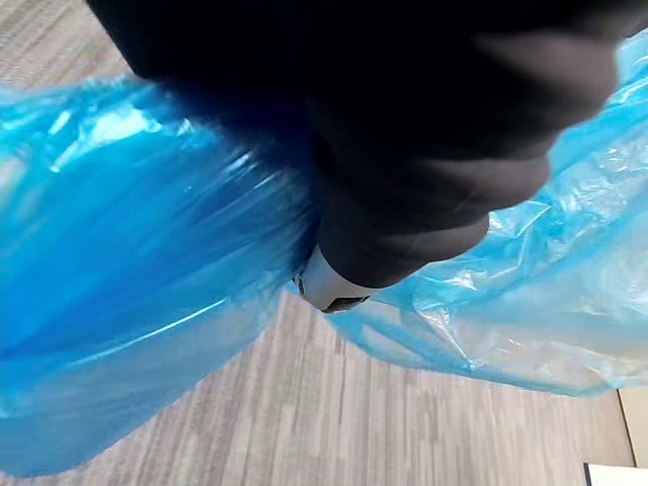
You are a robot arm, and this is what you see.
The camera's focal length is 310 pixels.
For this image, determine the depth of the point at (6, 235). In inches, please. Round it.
4 in
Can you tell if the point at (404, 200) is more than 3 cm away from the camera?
Yes
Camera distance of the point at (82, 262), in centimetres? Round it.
11 cm
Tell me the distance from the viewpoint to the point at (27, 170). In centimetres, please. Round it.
10 cm
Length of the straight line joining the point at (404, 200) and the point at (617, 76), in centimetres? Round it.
4 cm
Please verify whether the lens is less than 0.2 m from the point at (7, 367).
Yes
